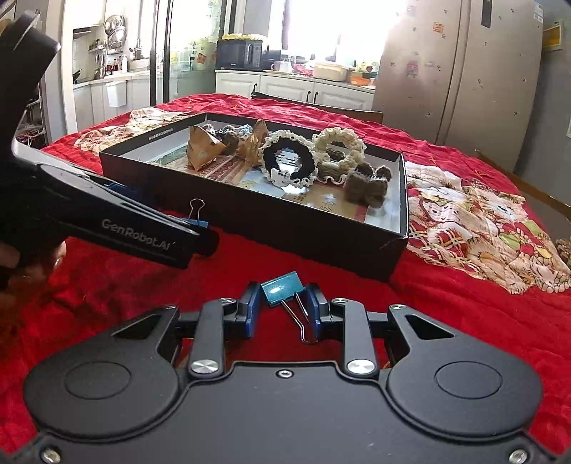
The teal binder clip at 282,287 appears at a camera distance of 0.149 m.
The open black box at 285,228 appears at a camera distance of 0.192 m.
Pixel 375,17 appears at a camera distance of 1.573 m.
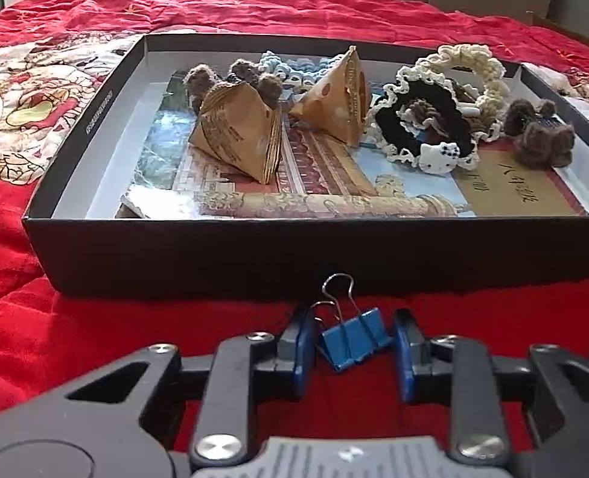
The blue clip at 355,343 appears at a camera distance of 0.149 m.
Pixel 410,233 appears at a camera distance of 0.162 m.
Pixel 173,251 appears at a camera distance of 0.159 m.
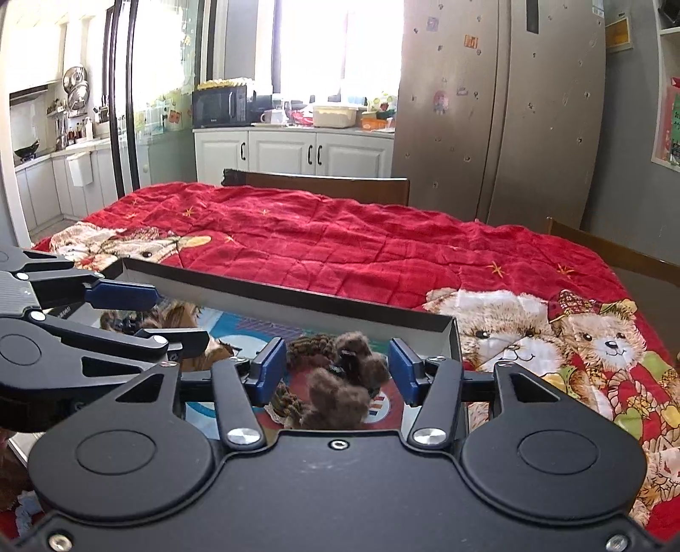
Pixel 293,232 appears at a camera distance of 0.424 m.
The red quilt at 361,242 appears at a camera distance of 0.401 m.
The brown fuzzy hair clip at 344,387 appears at a camera distance of 0.130 m.
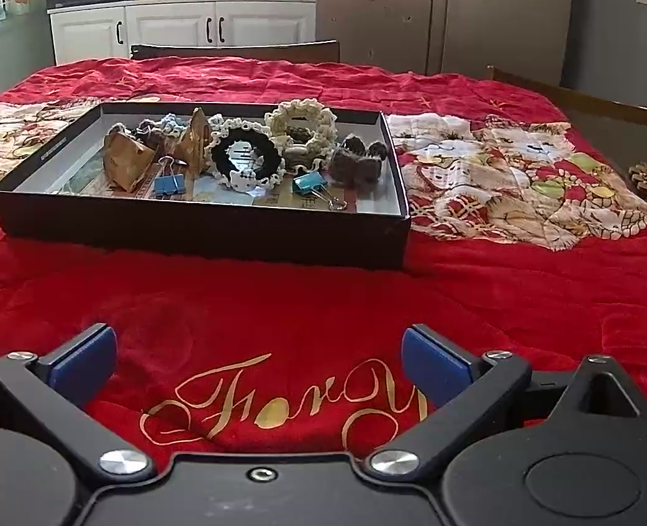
The red quilted cloth at 264,321 appears at a camera distance of 0.267 m.
Pixel 534,25 appears at a camera distance of 1.327 m.
Pixel 315,110 appears at a camera distance of 0.408 m.
